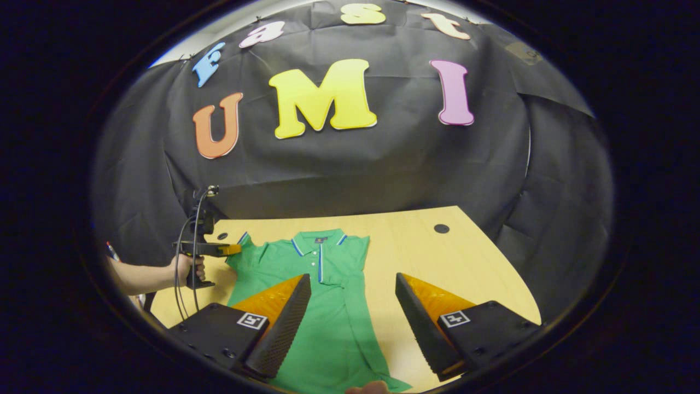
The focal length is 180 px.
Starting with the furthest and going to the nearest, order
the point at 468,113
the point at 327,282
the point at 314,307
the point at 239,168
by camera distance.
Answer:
the point at 239,168 → the point at 468,113 → the point at 327,282 → the point at 314,307

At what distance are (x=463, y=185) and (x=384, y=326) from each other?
24.26 inches

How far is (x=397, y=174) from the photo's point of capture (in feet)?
1.908

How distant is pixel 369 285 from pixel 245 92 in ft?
2.717

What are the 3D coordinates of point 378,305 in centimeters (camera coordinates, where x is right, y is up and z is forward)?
(5.6, -24.1, 30.1)

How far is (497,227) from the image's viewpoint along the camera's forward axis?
2.201ft

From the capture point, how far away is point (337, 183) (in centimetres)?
59.8

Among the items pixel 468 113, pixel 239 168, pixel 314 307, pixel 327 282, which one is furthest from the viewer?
pixel 239 168

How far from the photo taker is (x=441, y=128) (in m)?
0.492

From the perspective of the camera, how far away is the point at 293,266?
16.63 inches

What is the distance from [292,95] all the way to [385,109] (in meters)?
0.320

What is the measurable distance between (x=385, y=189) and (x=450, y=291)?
1.410 ft

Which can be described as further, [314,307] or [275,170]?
[275,170]

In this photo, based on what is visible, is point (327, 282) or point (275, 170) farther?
point (275, 170)

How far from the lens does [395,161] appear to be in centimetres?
55.7

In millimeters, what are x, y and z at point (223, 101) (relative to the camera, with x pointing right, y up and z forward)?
(-516, 462, 452)

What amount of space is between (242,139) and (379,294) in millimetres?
703

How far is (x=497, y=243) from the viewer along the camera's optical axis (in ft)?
2.225

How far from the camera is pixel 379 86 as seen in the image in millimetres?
451

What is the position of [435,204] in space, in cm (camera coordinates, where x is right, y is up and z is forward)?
(33.6, -1.3, 64.5)

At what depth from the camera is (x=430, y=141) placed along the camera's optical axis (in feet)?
1.699

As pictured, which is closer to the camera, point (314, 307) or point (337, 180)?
point (314, 307)

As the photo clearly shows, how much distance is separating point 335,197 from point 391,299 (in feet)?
1.405
